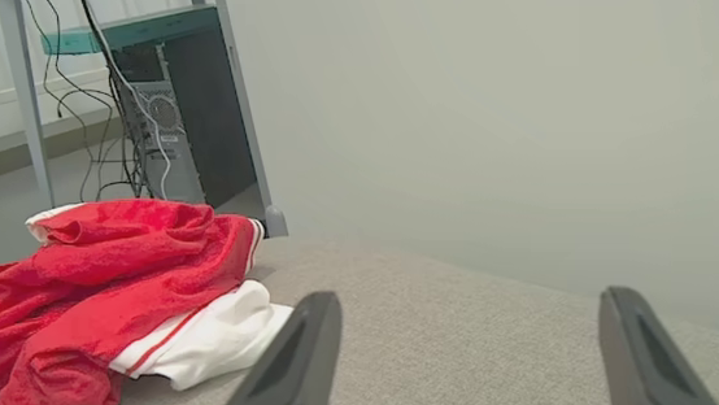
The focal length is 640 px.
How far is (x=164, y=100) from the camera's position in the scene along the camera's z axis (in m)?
1.72

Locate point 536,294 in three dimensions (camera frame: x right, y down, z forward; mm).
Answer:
(142, 75, 506)

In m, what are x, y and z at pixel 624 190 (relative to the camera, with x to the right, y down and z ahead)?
(0.296, -0.012, 0.690)

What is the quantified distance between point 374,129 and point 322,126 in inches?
4.07

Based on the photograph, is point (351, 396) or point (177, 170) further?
point (177, 170)

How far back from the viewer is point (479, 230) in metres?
0.86

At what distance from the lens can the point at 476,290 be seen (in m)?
0.52

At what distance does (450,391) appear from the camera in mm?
386

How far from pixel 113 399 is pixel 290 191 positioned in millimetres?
706

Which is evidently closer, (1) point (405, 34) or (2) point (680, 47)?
(2) point (680, 47)

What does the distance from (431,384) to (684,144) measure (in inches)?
16.12

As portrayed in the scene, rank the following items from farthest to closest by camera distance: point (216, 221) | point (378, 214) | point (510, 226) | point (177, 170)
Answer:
point (177, 170), point (378, 214), point (510, 226), point (216, 221)

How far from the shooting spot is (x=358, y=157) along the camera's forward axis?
0.97m

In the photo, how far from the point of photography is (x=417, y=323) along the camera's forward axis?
1.544 feet

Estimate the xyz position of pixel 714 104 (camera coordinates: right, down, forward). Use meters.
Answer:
(0.348, -0.096, 0.593)

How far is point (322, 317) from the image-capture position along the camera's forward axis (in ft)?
0.33

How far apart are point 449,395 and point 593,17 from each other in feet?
1.48

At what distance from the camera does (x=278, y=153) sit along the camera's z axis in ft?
3.56

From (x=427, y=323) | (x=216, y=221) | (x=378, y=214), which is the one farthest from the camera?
(x=378, y=214)

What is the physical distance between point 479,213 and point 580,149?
0.594ft

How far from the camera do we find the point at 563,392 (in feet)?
1.21

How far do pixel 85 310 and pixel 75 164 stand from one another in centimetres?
223.5

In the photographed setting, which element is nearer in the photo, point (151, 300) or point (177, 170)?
point (151, 300)
